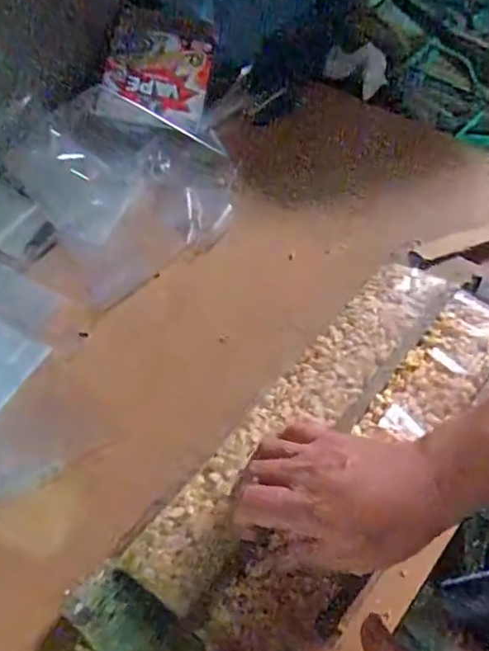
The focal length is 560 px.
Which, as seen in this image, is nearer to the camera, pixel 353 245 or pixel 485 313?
pixel 485 313

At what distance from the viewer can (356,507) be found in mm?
348

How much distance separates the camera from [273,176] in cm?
71.8

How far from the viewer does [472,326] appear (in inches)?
19.80

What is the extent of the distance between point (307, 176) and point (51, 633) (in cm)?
57.7

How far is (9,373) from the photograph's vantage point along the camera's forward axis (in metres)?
0.570

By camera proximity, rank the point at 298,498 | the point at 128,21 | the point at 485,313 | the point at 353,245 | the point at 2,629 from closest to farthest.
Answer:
1. the point at 298,498
2. the point at 2,629
3. the point at 485,313
4. the point at 353,245
5. the point at 128,21

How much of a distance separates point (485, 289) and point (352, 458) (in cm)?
26.0

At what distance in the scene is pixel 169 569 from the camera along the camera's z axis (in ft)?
1.328

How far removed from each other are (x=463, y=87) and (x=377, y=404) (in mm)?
528

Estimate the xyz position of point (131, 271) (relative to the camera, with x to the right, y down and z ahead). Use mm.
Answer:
(-132, -63, 656)

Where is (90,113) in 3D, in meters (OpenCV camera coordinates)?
(-0.192, -0.265, 0.709)

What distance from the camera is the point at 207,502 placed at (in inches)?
16.89

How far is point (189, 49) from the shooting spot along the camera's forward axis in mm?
747

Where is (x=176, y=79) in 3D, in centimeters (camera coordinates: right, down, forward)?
(-8.8, -31.7, 73.5)

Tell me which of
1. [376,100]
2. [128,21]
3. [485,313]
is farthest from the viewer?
[376,100]

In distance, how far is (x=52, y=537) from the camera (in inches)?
18.99

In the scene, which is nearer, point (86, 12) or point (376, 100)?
point (86, 12)

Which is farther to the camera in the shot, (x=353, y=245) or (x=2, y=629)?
(x=353, y=245)

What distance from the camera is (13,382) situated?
0.564m

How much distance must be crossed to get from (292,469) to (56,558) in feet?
0.794

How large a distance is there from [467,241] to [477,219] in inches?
1.55

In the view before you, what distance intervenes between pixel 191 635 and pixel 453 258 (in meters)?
0.442
